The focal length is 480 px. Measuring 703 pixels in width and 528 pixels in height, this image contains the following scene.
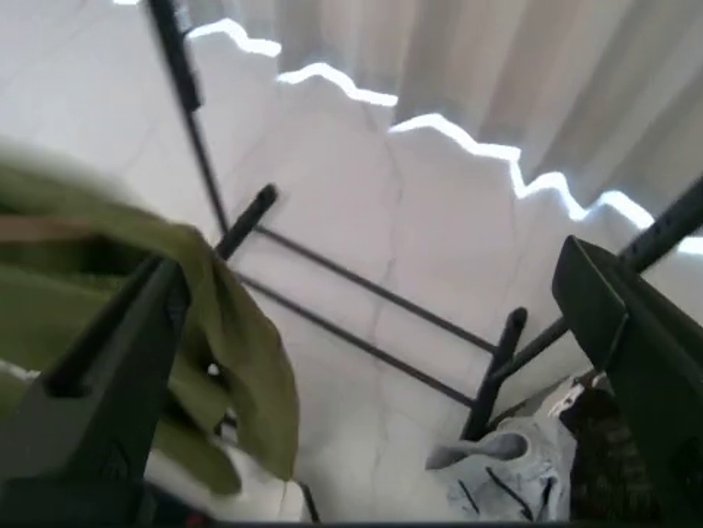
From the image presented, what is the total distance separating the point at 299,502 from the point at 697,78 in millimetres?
1110

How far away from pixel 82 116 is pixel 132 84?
7.16 inches

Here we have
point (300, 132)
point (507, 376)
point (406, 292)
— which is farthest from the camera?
point (300, 132)

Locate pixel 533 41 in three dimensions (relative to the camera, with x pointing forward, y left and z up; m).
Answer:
(1.083, -0.417, 0.508)

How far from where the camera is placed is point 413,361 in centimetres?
109.1

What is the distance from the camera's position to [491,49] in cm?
115.4

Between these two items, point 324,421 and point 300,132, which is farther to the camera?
point 300,132

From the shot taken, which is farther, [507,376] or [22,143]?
[22,143]

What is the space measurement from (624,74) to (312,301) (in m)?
0.86

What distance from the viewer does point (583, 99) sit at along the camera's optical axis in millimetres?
1114

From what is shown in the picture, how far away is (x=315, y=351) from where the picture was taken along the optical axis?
42.94 inches

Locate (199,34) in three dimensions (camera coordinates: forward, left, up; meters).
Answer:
(1.555, 0.504, 0.762)

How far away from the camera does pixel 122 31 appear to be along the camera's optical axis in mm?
1544

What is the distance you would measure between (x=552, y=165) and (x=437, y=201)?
1.056 ft

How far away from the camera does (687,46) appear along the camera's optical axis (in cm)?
93.2

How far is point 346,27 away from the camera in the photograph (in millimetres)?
1330

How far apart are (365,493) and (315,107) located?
1.07 metres

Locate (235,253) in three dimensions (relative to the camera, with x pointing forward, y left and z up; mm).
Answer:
(1192, 295, 28)

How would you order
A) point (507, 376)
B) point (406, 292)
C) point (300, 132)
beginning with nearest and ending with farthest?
point (507, 376)
point (406, 292)
point (300, 132)

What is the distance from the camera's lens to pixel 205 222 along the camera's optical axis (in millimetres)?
1224

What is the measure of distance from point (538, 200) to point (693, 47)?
48.8 cm

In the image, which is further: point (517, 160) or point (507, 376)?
point (517, 160)

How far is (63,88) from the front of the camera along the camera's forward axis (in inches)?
55.55
